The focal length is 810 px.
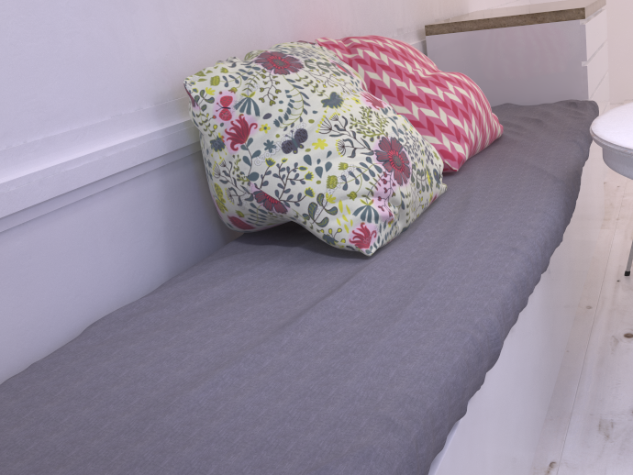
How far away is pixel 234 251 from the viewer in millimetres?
1833

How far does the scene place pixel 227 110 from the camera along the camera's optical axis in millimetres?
1709

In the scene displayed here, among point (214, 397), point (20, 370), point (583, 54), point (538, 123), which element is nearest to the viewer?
point (214, 397)

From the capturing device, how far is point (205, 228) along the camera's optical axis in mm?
1957

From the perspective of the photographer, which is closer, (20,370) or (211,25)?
(20,370)

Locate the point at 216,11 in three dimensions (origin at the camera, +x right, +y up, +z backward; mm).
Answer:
(-249, 560, -1992)

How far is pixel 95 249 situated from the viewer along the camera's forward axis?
159cm

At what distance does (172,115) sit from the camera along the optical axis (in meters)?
1.81

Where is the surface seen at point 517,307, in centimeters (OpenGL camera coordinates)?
(36, -12, -145)

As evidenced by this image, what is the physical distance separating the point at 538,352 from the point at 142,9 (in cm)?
115

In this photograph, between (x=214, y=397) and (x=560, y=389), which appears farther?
(x=560, y=389)

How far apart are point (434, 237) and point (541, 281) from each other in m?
0.32

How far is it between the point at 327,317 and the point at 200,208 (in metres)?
0.67

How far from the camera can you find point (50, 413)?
1.16 m

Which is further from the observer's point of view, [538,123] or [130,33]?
[538,123]

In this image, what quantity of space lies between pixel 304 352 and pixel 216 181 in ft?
2.10

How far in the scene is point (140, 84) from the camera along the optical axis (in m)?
1.71

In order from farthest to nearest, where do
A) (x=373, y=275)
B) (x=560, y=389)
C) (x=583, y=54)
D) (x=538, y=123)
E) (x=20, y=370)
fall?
(x=583, y=54) → (x=538, y=123) → (x=560, y=389) → (x=373, y=275) → (x=20, y=370)

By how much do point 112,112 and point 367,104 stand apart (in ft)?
1.85

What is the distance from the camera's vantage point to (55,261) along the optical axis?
4.87 ft

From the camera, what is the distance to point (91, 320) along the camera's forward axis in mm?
1577

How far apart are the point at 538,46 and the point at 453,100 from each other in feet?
3.92

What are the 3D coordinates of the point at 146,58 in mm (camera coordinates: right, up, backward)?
(-367, 386, -1732)
